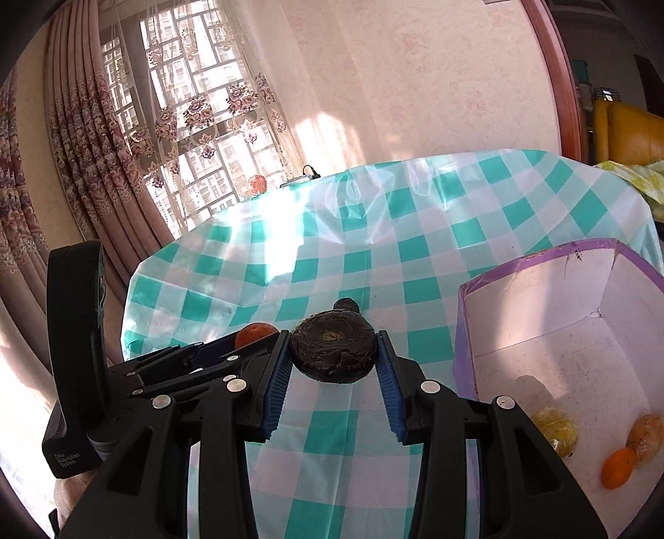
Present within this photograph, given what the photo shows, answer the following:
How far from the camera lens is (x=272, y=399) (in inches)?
3.05

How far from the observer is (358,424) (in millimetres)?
242

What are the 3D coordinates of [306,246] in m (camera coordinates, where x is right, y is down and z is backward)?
(-0.061, -0.065, -0.567)

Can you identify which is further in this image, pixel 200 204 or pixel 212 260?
pixel 200 204

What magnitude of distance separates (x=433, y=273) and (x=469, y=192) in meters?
0.20

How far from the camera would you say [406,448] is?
0.662 ft

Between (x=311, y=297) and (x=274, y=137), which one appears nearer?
(x=311, y=297)

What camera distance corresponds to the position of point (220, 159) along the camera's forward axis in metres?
1.20

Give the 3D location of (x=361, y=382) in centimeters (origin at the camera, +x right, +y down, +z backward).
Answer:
(3.3, 13.0, -28.7)

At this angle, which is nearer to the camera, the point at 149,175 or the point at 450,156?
the point at 450,156

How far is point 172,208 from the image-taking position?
1009 millimetres

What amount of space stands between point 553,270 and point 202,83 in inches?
58.23

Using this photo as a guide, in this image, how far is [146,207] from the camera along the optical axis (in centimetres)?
78.1

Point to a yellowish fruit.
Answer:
[554, 430]

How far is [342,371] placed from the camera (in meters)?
0.10

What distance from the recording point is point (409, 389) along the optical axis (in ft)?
0.25

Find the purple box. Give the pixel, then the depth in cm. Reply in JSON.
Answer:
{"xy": [540, 324], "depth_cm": 23.0}

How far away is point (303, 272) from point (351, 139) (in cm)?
70.9

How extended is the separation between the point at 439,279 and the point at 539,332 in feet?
0.62
